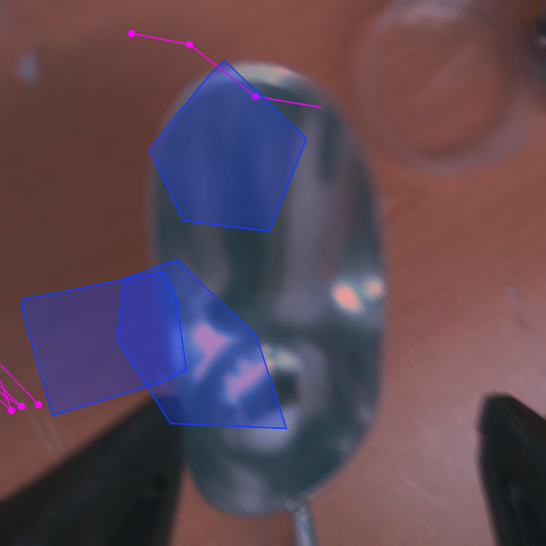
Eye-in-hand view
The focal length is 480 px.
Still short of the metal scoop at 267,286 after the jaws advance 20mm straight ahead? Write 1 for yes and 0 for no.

1

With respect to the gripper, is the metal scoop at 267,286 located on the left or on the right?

left

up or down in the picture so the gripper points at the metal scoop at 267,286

up

